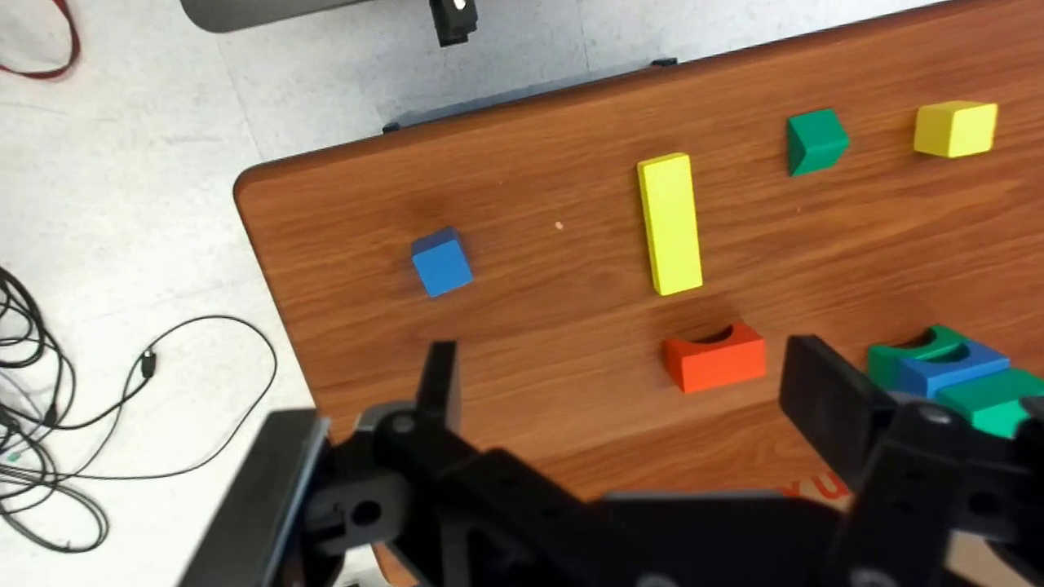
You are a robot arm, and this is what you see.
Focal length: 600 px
From the camera's view, to reach the yellow block at (x=665, y=172), which way must the blue block at (x=440, y=262) travel horizontally? Right.
With respect to the yellow block at (x=665, y=172), does the blue block at (x=440, y=262) appear down or up in the frame? Down.
Does the width of the yellow block at (x=665, y=172) exceed 5 centimetres? (yes/no) No.
